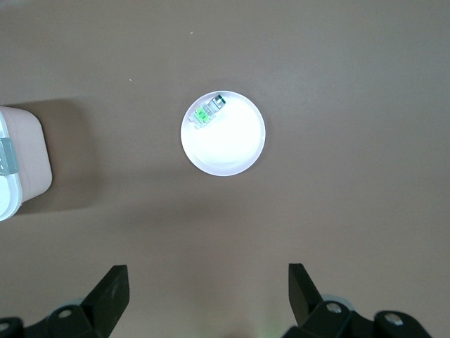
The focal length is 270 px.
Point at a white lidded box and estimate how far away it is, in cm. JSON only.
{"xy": [17, 161], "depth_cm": 50.9}
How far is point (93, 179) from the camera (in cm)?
64.1
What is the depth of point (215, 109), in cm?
57.8
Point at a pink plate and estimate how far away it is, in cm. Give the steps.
Location: (229, 144)
Edges: (223, 91), (223, 176)
Apparent size = 176 - 91 = 85 px
Physical size: about 18.6 cm
Distance from the camera = focal length * physical size / apparent size = 270 * 18.6 / 85 = 59.1 cm
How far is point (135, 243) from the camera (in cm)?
66.3
